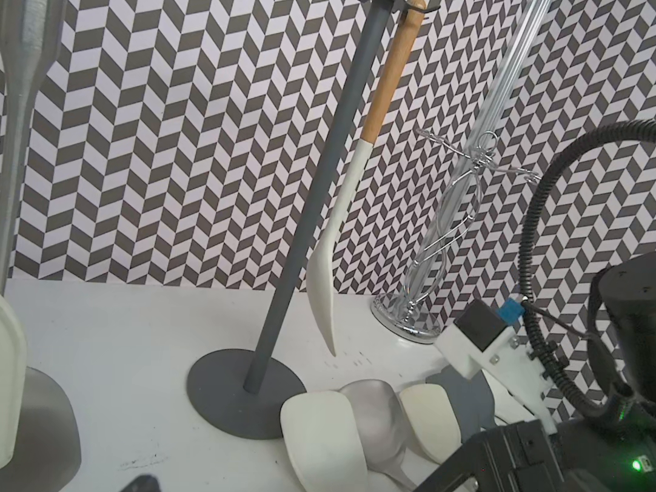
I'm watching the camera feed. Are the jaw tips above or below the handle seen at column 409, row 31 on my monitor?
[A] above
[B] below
B
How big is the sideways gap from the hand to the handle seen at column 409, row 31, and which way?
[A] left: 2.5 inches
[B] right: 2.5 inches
B
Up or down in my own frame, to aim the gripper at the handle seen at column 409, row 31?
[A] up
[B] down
A
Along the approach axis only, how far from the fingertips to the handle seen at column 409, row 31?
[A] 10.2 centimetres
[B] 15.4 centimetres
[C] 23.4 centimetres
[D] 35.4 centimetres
D
